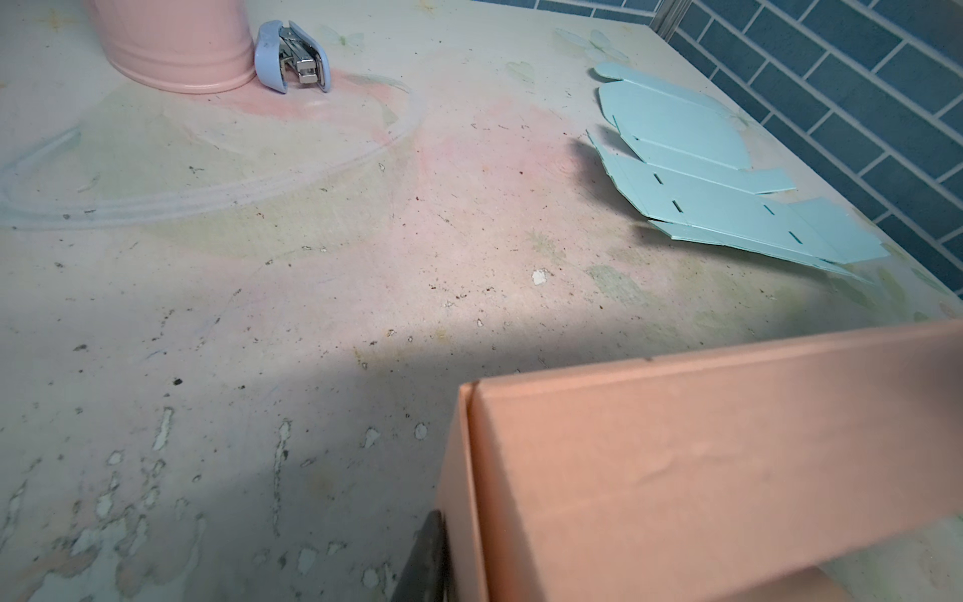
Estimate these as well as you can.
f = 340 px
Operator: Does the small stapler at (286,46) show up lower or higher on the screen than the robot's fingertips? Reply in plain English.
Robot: The small stapler at (286,46) is higher in the 2D image.
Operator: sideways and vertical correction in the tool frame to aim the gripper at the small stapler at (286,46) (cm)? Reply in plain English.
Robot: Go 13.3 cm to the left and 15.1 cm up.
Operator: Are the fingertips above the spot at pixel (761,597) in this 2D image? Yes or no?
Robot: Yes.
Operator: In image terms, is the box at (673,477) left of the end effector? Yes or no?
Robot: no
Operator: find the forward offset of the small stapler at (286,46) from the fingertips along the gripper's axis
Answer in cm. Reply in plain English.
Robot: That'd be 25.6 cm.
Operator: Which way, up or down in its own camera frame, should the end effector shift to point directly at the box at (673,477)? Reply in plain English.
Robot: Camera frame says up.
